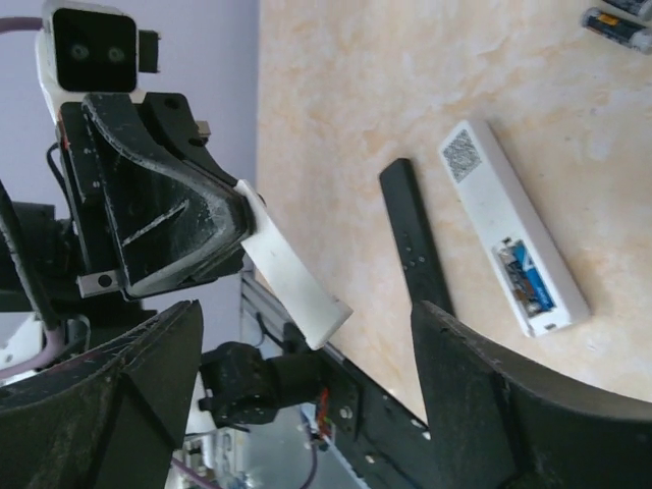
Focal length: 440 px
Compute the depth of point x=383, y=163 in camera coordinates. It's about 420 millimetres away.
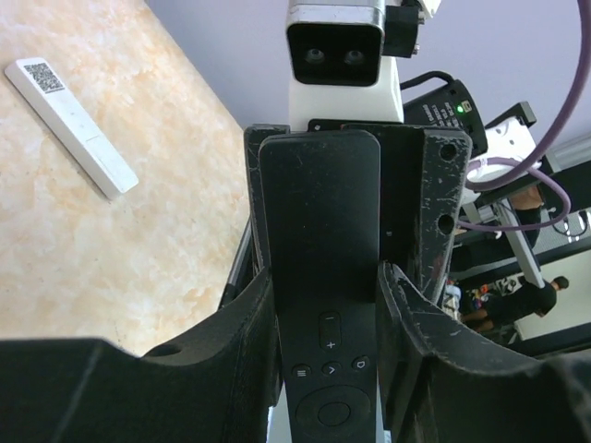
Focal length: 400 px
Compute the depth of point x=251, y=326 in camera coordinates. It's about 100 millimetres away.
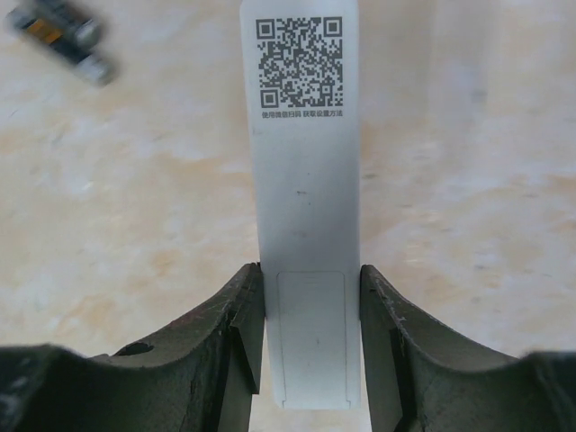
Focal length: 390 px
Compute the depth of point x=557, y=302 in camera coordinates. It's about 188 millimetres away.
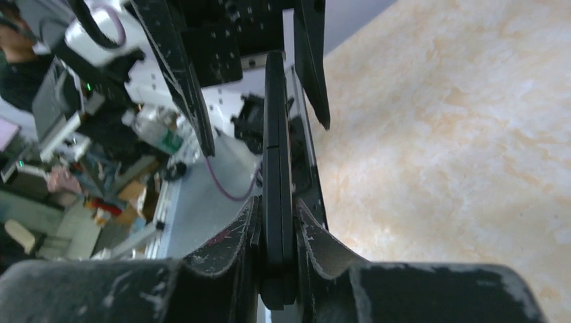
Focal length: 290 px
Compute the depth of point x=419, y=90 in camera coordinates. It's about 461 millimetres away.
